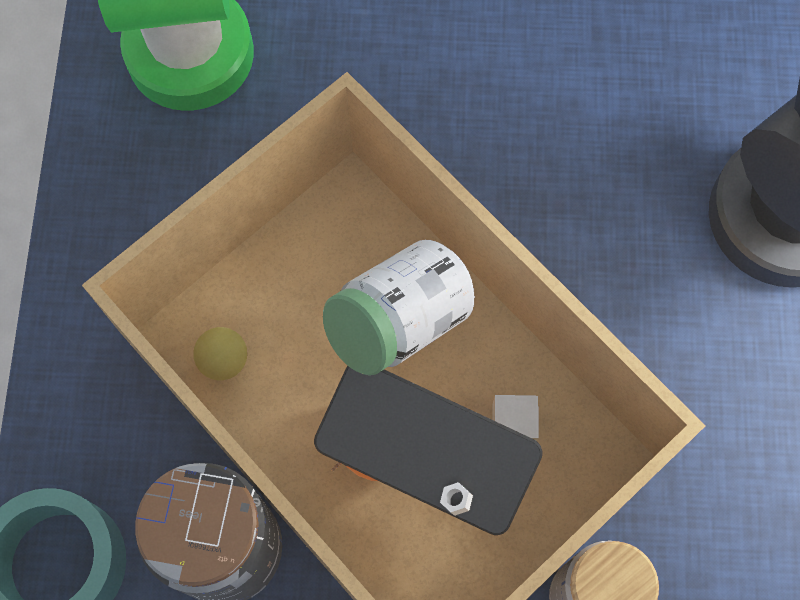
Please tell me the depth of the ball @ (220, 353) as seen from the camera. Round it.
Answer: 37 in
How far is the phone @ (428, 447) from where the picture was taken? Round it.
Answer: 34 in
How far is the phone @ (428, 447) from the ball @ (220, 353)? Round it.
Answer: 7 in
